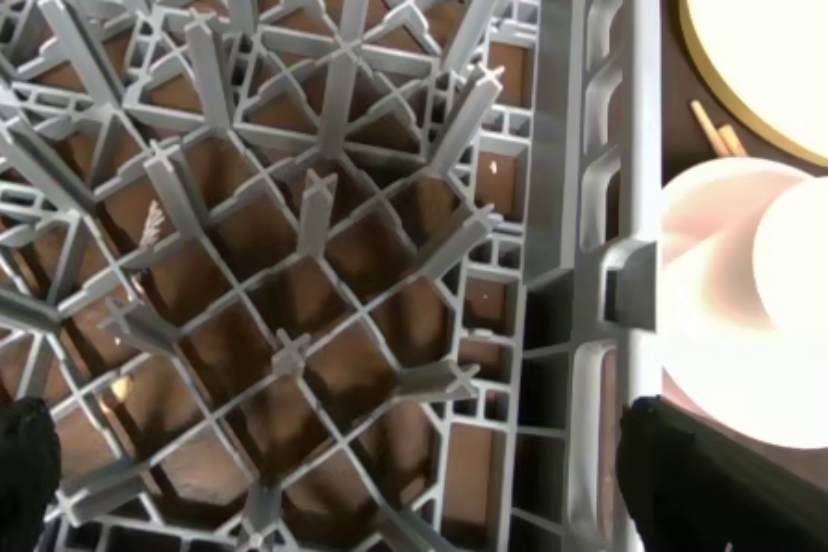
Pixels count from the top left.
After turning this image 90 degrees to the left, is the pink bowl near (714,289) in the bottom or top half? top
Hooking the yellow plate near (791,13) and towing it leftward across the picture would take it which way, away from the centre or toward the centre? toward the centre
